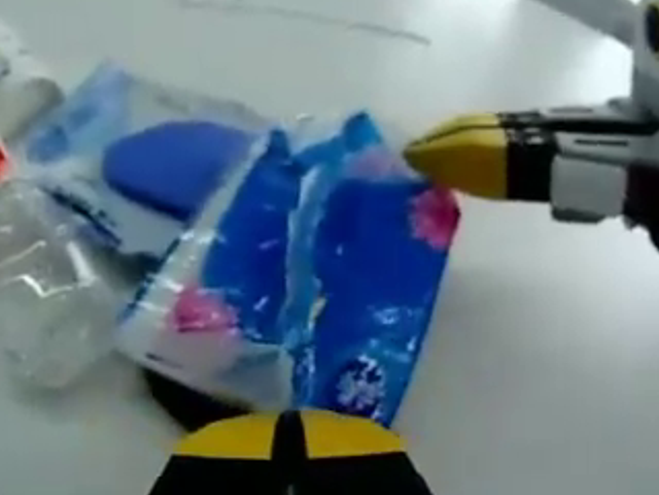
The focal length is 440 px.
[request] Depth-wise, the blue pack @ x=328, y=285 or the point at x=458, y=440: which comes first?
[reply] The blue pack @ x=328, y=285 is closest.
[request] Compare the point at x=180, y=248 with the point at x=359, y=463: which one is closer to the camera?
[reply] That's the point at x=359, y=463.
[request] Camera-to-point at x=19, y=349 range, in centimetres?
[reply] Roughly 14.1 cm.
[request] What distance separates the blue pack @ x=328, y=285 from the point at x=145, y=328, in centimetres?
[reply] Roughly 6.8 cm.
[request] how far away is the point at x=314, y=421 from the camera in this shot
Answer in centimetres.
[reply] It's about 10.3 cm away.
[request] Measure the point at x=314, y=421 to the point at x=19, y=349, straight line. Answer in centimetres.
[reply] I get 12.6 cm.
[request] The point at x=73, y=454 is how far from the camera, in centimetres?
[reply] I'd estimate 13.7 cm.
